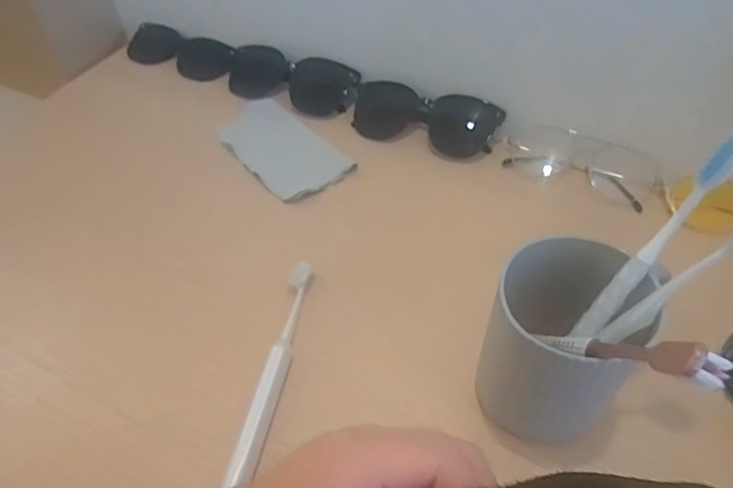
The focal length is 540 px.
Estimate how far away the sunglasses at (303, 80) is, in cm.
53.6
